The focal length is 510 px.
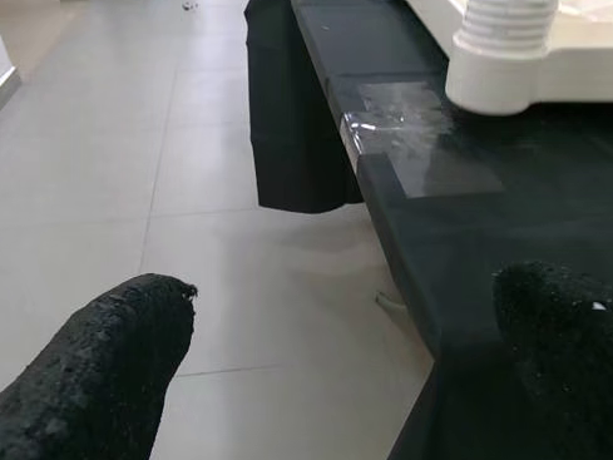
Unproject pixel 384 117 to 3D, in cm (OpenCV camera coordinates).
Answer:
(4.9, -7.1, 32.3)

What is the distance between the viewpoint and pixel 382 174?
27.0cm

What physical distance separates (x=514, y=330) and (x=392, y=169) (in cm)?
18.6

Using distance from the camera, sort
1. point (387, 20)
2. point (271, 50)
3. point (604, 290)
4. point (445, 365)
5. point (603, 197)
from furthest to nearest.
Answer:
point (271, 50) > point (387, 20) > point (603, 197) > point (445, 365) > point (604, 290)

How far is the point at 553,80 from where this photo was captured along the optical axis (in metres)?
0.292

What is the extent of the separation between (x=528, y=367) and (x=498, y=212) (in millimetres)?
165

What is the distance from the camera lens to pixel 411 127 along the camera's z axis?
0.312 m

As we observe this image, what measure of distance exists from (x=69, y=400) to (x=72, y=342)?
0.011 metres

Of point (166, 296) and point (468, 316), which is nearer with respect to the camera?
point (166, 296)

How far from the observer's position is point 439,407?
19.0cm

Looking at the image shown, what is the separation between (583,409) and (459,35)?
10.58 inches

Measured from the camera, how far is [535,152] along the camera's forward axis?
0.287 m

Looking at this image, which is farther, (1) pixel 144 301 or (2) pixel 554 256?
(2) pixel 554 256

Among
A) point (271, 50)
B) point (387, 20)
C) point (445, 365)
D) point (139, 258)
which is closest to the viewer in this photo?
point (445, 365)

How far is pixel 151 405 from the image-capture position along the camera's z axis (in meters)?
0.082

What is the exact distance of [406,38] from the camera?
0.442 meters

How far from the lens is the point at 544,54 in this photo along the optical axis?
280 mm

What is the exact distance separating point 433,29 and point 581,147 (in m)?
0.165

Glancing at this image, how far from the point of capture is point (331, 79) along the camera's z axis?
37.1 centimetres

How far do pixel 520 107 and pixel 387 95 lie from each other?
88 millimetres

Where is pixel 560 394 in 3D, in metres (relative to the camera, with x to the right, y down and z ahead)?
(0.040, 0.026, 0.078)

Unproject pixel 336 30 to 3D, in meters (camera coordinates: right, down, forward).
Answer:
(0.027, -0.178, 0.457)

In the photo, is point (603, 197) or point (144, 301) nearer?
point (144, 301)
